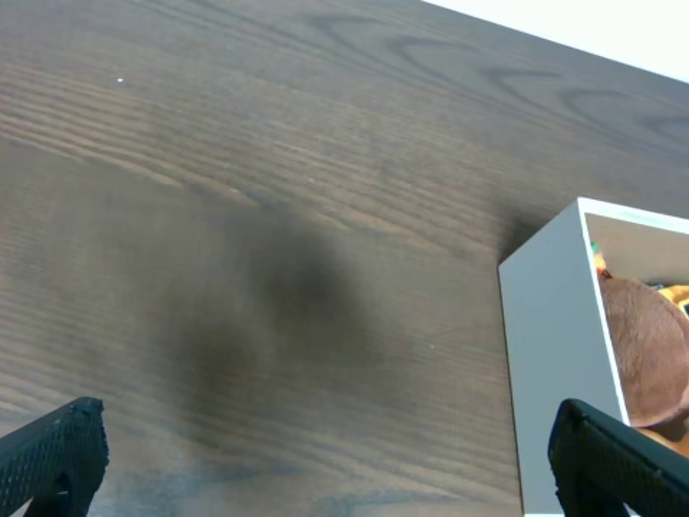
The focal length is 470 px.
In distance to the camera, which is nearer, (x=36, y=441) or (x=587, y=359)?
(x=36, y=441)

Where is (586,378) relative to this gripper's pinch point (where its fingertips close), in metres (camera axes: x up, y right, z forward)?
(-0.034, 0.141, 0.172)

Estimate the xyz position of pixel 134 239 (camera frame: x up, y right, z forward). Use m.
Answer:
(0.014, -0.151, 0.327)

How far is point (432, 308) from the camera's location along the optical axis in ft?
1.19

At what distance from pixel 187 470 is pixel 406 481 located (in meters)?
0.14

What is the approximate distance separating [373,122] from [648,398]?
0.998ft

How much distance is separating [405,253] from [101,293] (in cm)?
22.6

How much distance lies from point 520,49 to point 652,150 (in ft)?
0.61

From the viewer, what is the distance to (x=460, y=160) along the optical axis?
444 millimetres

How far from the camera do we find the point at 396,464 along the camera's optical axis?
301 mm

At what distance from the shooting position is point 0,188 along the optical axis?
1.048 feet

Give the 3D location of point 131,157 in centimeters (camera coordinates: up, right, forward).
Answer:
(8.0, -16.8, 35.8)

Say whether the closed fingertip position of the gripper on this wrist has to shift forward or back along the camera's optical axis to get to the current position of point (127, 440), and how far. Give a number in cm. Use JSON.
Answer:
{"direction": "forward", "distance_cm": 17.3}

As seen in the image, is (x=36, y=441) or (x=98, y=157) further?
(x=98, y=157)

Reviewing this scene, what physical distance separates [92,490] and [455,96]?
48.0 centimetres

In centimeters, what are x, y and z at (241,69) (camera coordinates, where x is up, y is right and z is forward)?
(17.7, -9.7, 43.2)

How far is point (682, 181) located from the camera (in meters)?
0.51

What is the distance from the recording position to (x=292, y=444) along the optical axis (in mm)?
290

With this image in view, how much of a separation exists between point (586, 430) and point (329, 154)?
35.2 centimetres

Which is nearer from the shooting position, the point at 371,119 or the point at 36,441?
the point at 36,441

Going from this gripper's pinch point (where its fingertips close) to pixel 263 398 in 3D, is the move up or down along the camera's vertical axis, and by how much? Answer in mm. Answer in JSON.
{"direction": "down", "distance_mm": 56}

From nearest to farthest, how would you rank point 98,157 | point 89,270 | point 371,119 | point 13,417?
point 13,417
point 89,270
point 98,157
point 371,119

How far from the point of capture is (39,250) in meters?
0.31

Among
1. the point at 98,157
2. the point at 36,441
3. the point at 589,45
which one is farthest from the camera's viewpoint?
the point at 589,45

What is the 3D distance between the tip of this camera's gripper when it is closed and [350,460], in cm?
22.1

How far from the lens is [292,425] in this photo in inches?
11.64

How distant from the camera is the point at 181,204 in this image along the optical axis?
1.149 feet
